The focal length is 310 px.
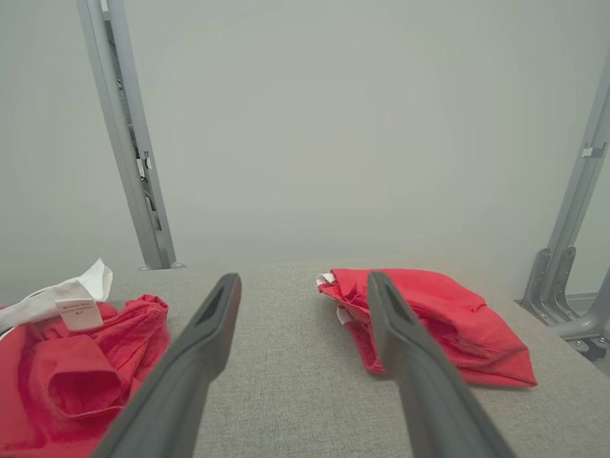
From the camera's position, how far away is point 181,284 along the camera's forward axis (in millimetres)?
412

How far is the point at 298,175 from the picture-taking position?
0.707 metres

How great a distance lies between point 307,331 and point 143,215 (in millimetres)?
559

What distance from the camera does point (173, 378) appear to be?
67 mm

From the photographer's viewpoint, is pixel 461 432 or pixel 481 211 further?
pixel 481 211

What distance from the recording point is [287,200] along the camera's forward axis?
727mm

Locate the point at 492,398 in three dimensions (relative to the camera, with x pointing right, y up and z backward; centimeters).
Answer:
(14.6, -13.3, -24.5)

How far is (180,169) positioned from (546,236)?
35.97 inches

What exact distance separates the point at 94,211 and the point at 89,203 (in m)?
0.020

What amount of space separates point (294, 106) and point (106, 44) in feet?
1.231

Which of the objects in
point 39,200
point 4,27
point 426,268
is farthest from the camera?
point 39,200

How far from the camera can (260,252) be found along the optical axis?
2.544 ft

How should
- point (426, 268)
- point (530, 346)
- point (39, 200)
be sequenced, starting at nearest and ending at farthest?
1. point (530, 346)
2. point (426, 268)
3. point (39, 200)

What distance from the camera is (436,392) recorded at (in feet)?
0.213

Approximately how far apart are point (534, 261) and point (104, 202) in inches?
42.20

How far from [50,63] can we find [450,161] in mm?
843

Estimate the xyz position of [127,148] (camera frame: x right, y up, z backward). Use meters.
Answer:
(-0.372, 0.168, -0.652)

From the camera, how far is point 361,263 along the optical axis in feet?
1.565

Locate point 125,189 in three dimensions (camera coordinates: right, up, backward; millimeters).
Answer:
(-393, 85, -682)

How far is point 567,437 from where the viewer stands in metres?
0.213

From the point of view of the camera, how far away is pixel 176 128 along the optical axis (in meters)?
0.652

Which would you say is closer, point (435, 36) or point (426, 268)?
point (426, 268)

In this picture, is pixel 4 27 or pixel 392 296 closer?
pixel 392 296
